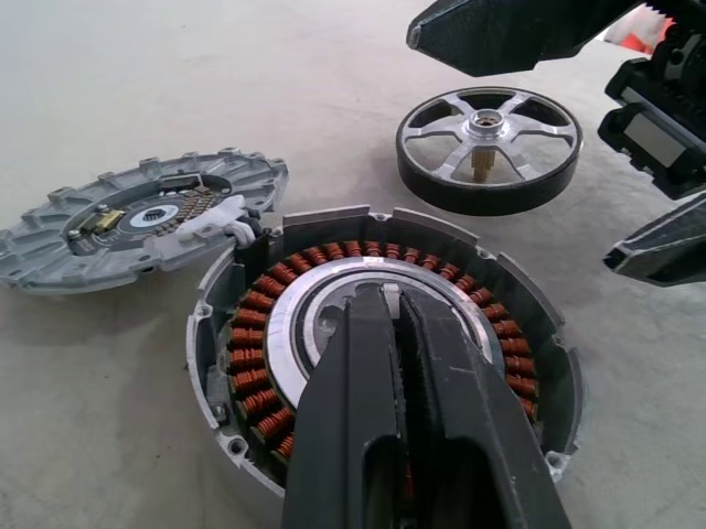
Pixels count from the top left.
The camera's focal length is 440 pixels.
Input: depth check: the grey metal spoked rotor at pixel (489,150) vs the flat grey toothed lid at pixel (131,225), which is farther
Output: The grey metal spoked rotor.
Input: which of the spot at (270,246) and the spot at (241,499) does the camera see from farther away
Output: The spot at (270,246).
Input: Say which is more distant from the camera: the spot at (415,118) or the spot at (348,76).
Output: The spot at (348,76).
